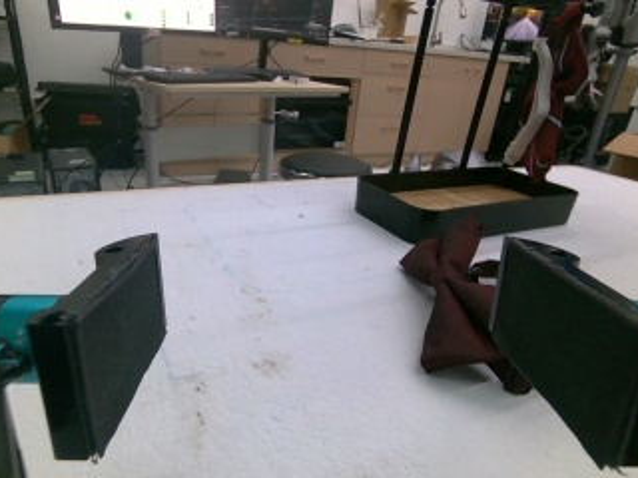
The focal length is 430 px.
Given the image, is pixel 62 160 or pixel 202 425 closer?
pixel 202 425

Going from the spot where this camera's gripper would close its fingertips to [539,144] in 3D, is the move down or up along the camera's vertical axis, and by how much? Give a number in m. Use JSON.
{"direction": "up", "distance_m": 0.095}

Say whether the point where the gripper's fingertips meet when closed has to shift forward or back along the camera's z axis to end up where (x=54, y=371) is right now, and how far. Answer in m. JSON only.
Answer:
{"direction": "back", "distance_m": 0.054}

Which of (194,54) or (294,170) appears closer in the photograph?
(294,170)

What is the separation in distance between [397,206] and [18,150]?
92.74 inches

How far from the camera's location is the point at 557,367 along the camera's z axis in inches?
3.26

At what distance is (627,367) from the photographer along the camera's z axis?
66 millimetres

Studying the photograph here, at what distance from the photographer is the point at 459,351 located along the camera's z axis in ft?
0.642

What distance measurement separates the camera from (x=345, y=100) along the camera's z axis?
297.3 cm

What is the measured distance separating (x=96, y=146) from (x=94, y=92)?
30.5 cm

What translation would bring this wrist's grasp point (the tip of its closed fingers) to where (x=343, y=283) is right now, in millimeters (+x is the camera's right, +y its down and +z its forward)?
(14, 21, 162)

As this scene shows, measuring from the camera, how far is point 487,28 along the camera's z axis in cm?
315.0

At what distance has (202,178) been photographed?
8.486 ft

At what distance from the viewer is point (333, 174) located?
137.6 centimetres

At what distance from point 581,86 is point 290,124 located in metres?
2.581

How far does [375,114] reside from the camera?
2980mm

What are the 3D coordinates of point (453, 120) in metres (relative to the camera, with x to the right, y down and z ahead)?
(0.971, -0.865, 3.235)

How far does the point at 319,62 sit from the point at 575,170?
7.394 feet

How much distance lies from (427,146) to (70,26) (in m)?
2.470

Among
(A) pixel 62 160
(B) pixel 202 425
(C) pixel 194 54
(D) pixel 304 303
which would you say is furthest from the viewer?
(C) pixel 194 54

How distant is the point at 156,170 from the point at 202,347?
1.726 meters

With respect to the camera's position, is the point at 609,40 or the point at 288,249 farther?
the point at 609,40

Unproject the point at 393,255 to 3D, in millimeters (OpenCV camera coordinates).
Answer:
(53, 12, 321)

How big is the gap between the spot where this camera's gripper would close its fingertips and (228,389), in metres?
0.096

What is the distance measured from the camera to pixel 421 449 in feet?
0.543

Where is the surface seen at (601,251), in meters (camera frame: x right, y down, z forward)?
(0.229, 0.011, 0.371)

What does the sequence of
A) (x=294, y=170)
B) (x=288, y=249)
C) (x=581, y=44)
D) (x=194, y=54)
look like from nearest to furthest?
1. (x=288, y=249)
2. (x=581, y=44)
3. (x=294, y=170)
4. (x=194, y=54)
